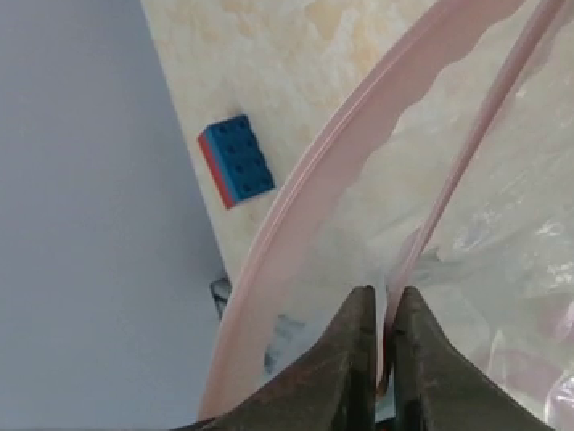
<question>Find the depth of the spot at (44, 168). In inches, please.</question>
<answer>Maybe 28.3 in.</answer>
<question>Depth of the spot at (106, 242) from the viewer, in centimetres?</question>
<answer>Looks like 75.3 cm.</answer>
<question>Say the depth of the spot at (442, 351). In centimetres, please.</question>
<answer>Approximately 10.2 cm.</answer>
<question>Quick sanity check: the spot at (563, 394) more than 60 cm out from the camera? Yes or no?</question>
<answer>no</answer>
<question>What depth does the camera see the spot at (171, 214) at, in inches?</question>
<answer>About 30.6 in.</answer>
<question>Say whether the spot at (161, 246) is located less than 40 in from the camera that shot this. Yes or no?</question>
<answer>yes</answer>
